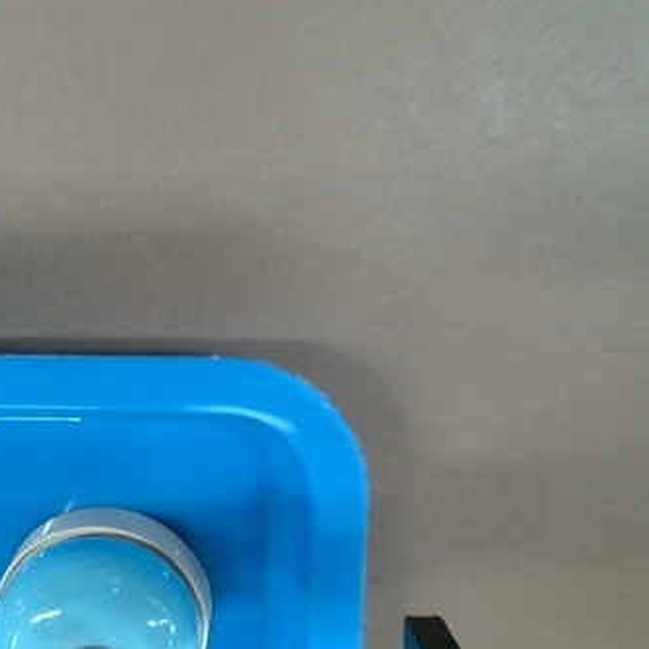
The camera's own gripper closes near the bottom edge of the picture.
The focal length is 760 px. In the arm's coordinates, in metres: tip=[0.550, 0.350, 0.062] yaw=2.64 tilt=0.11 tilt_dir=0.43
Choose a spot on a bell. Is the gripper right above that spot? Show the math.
Bell: pixel (102, 624)
Going straight down, the gripper lands at: (205, 512)
Offset right in the picture ≈ -0.024 m
Offset up in the picture ≈ -0.017 m
Picture right, in the arm's axes = (cos(yaw), sin(yaw)) = (cos(2.64), sin(2.64)) = (-0.877, 0.481)
Picture up, in the arm's axes = (-sin(yaw), cos(yaw)) = (-0.481, -0.877)
Move = offset right × picture right + offset up × picture up = -0.024 × (-0.877, 0.481) + (-0.017) × (-0.481, -0.877) = (0.029, 0.003) m
Goal = tip + move = (0.550, 0.350) + (0.029, 0.003) = (0.579, 0.353) m
Distance to move = √(0.029² + 0.003²) = 0.029 m
Lined up (within 0.02 m)? 0.029 ≥ 0.02, so no
